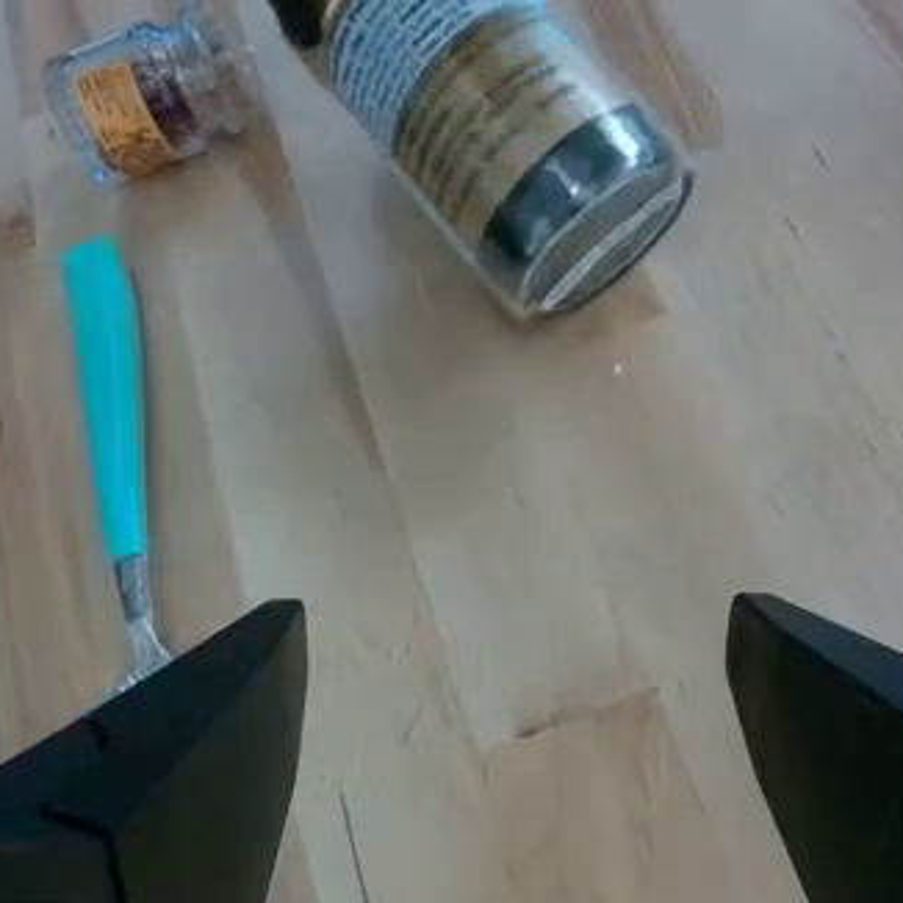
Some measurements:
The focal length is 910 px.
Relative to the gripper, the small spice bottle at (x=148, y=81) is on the left.
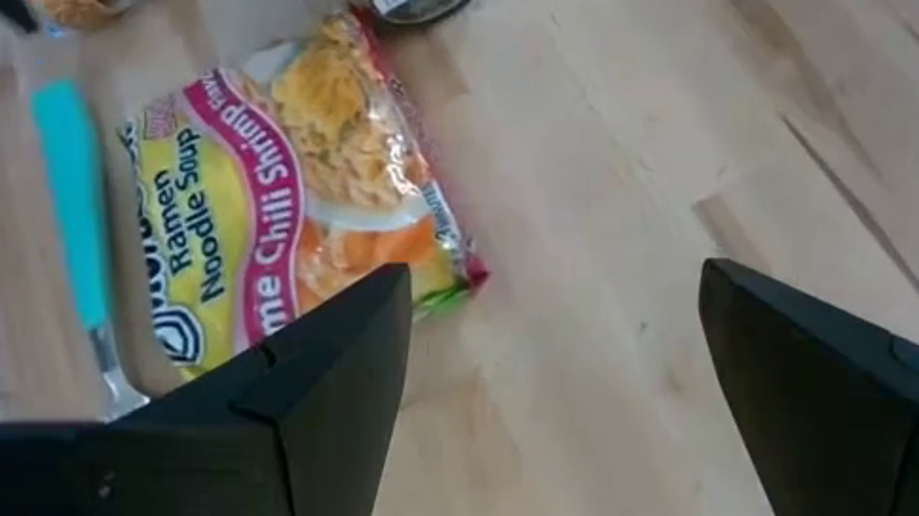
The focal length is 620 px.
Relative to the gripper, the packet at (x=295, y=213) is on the left.
